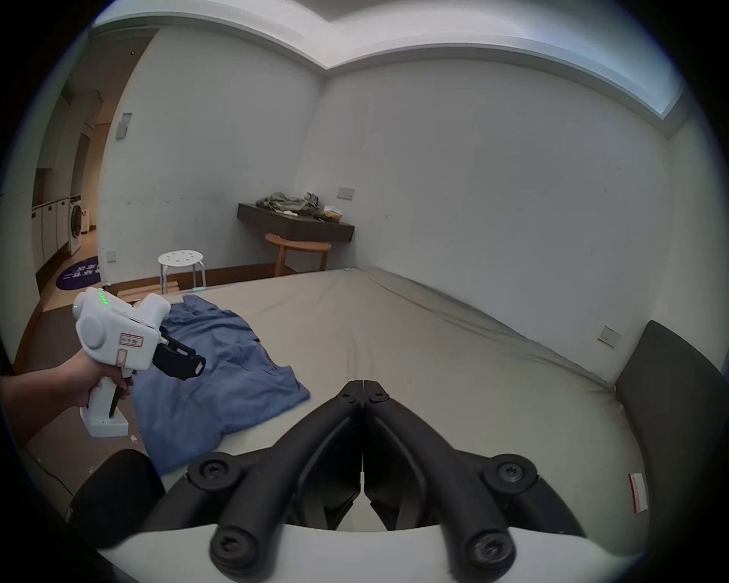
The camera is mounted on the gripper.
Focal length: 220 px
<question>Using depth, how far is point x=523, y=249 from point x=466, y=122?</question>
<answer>Looks like 91.5 cm.</answer>
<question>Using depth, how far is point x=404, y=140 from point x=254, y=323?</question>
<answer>Looks like 152.9 cm.</answer>
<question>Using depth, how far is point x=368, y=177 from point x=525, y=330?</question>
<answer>Looks like 154.2 cm.</answer>
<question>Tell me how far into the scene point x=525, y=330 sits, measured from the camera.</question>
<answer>Close to 106.4 cm.</answer>
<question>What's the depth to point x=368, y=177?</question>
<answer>153.6 cm or so.</answer>
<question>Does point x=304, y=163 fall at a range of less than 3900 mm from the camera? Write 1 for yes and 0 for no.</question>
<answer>1</answer>
